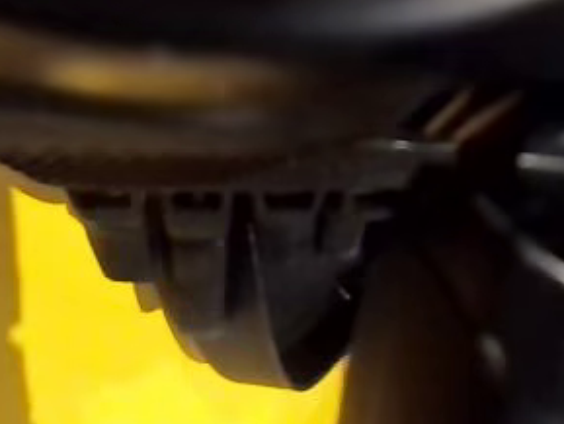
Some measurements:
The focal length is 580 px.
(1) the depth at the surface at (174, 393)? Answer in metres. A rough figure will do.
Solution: 0.21 metres
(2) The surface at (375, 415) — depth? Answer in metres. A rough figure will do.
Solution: 0.06 metres
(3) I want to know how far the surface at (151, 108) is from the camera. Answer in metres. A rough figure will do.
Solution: 0.05 metres
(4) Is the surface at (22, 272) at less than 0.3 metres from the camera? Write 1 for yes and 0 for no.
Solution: 1
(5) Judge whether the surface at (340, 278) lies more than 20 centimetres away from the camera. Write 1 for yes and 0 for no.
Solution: 0
